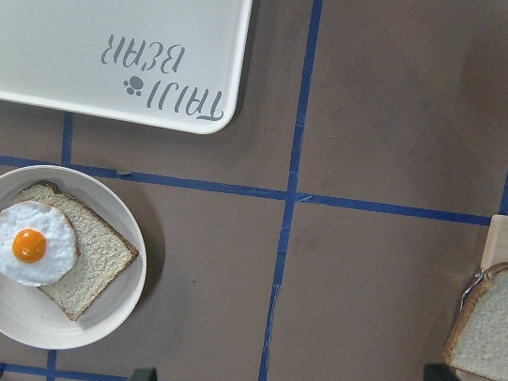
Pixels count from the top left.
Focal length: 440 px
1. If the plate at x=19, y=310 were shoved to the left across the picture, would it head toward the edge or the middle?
the edge
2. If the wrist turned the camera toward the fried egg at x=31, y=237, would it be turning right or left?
left
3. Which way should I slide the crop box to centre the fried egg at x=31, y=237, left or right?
left
